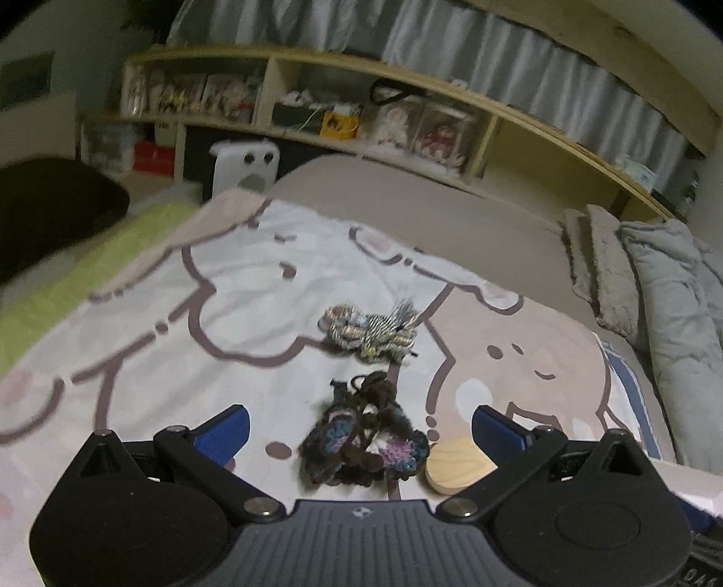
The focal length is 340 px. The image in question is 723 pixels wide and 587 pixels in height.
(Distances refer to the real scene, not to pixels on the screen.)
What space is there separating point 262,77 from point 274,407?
1184 millimetres

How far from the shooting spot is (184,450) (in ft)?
0.257

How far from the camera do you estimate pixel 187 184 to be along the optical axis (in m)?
1.072

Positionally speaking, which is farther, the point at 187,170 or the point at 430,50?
the point at 187,170

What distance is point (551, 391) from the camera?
0.379m

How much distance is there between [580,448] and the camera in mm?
81

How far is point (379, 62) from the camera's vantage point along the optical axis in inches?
29.51

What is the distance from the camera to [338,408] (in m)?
0.232

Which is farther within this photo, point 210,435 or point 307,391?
point 307,391

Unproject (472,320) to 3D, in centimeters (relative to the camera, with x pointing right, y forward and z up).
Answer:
(15.2, 43.9, 1.2)

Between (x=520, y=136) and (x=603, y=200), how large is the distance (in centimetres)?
42.9

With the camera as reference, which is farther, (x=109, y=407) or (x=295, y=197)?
(x=295, y=197)

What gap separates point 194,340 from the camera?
0.283 meters

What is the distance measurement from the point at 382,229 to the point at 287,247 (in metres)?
0.212

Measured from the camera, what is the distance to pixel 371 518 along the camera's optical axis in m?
0.058

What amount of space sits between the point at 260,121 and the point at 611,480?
118.4 centimetres

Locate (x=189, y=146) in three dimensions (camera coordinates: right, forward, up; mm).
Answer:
(-644, 1013, 689)

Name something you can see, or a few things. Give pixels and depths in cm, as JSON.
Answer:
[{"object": "wooden shelf", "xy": [362, 113], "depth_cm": 94.1}, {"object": "white heater", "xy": [246, 170], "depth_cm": 86.7}, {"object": "wooden oval block", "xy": [457, 463], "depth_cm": 24.6}]
